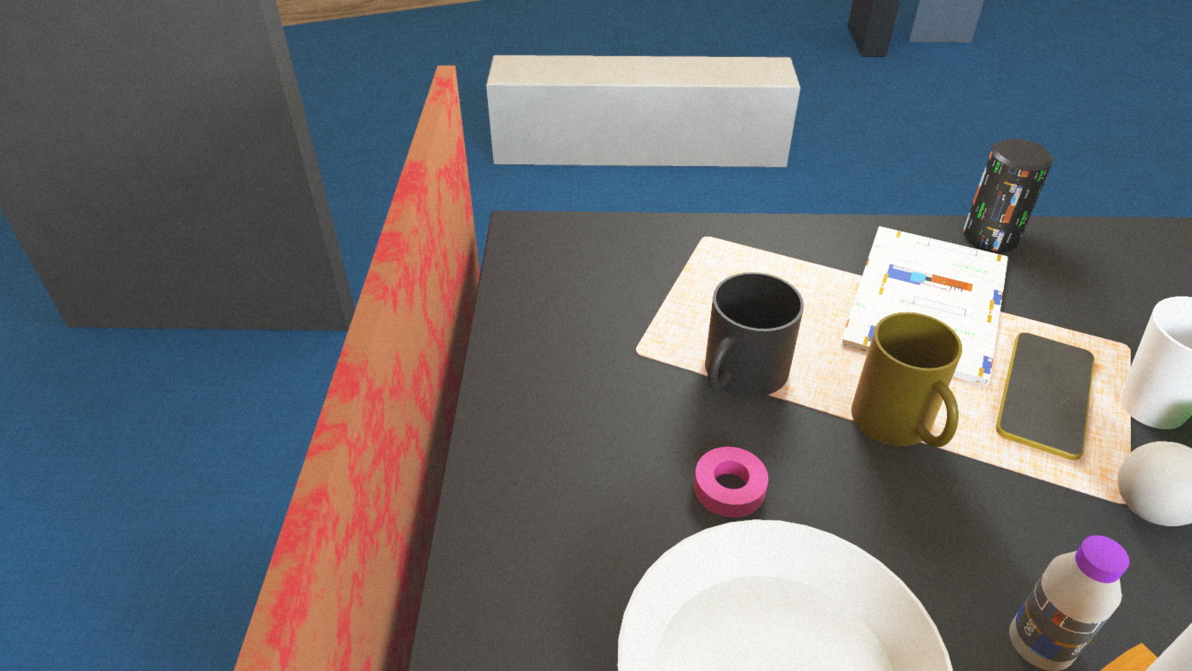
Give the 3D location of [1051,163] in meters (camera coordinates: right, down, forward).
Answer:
(0.512, -0.194, 0.967)

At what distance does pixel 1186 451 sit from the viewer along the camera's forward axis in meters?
0.723

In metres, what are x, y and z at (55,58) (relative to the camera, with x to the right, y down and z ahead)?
(-0.897, -0.460, 1.426)

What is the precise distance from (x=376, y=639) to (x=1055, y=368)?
709 mm

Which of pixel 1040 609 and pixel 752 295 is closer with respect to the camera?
pixel 1040 609

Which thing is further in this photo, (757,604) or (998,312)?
(998,312)

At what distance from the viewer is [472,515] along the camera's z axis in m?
0.764

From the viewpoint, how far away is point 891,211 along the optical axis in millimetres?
2163

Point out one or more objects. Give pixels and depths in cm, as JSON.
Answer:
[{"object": "phone", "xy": [1047, 396], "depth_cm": 85.6}, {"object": "can", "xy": [1007, 194], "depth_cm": 98.5}]

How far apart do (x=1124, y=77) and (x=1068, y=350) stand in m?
2.287

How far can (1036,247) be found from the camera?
1049mm

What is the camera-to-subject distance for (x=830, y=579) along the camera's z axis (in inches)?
27.56

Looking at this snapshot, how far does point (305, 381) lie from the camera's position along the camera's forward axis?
5.683ft

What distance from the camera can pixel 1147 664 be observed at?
52.4 centimetres

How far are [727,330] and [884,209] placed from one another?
1507 millimetres

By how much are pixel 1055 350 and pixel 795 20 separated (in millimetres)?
2389

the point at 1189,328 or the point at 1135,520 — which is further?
the point at 1189,328

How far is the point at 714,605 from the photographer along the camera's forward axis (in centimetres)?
69.6
